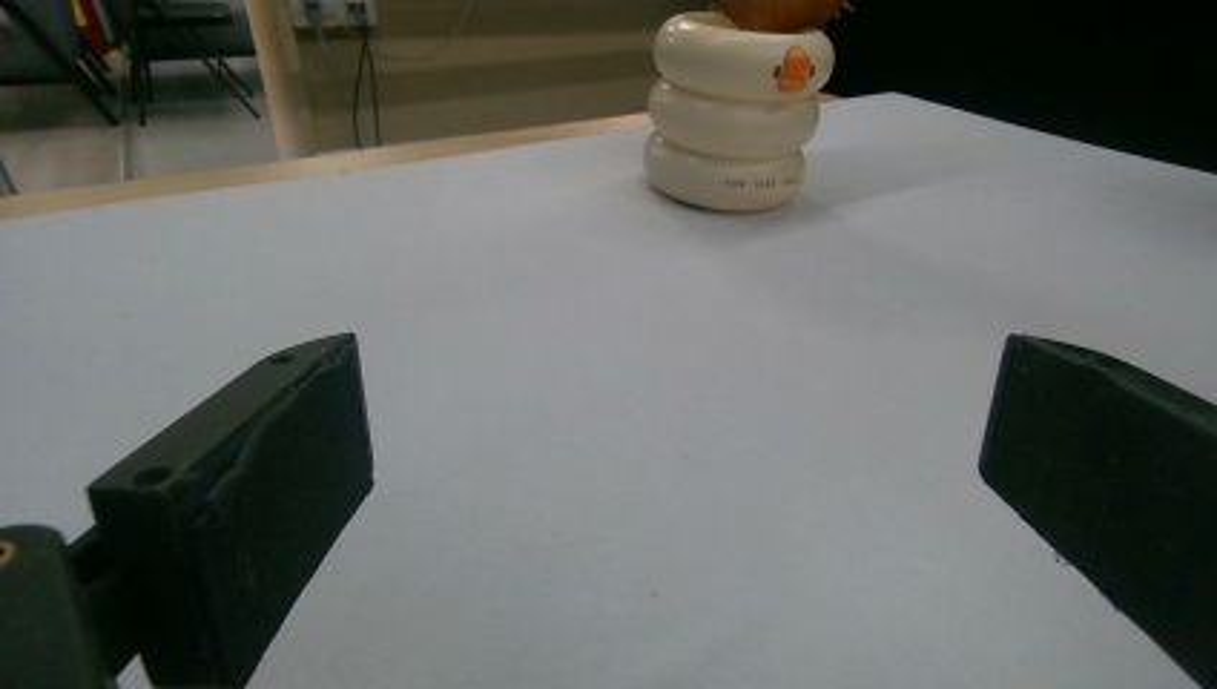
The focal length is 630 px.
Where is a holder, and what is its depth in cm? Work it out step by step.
Location: (739, 113)
Opposite edges: (650, 99), (814, 128)
Apparent size = √((814 − 650)² + (128 − 99)²) = 167 px
True size ≈ 9.7 cm
Distance from the camera = focal length × true size / apparent size = 630 × 9.7 / 167 = 36.6 cm
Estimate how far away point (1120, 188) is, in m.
0.462
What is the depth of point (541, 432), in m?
0.214
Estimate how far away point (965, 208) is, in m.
0.415
